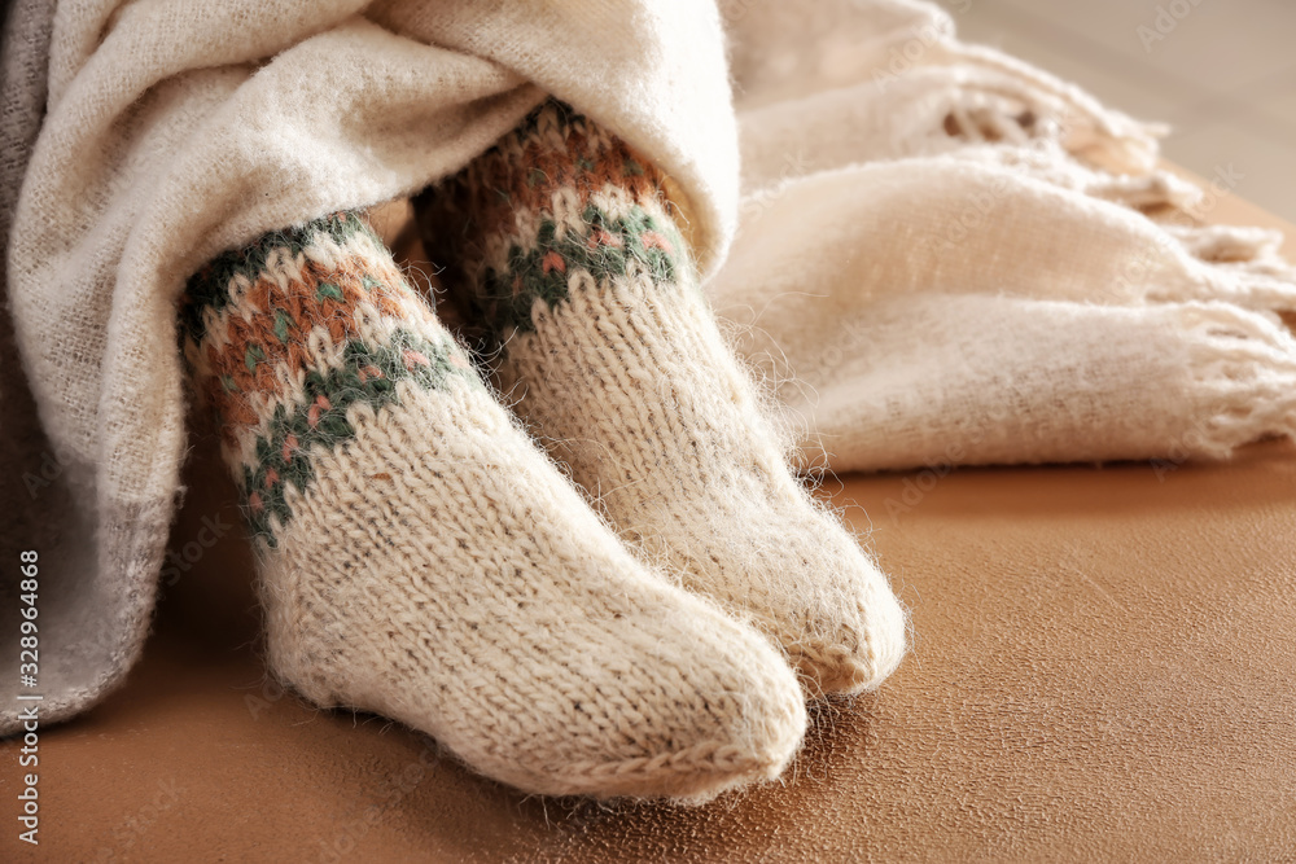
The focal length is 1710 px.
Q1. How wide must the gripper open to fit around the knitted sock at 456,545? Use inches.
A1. That'd be about 4.5 inches.

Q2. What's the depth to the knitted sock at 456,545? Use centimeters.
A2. It's about 58.4 centimeters away.

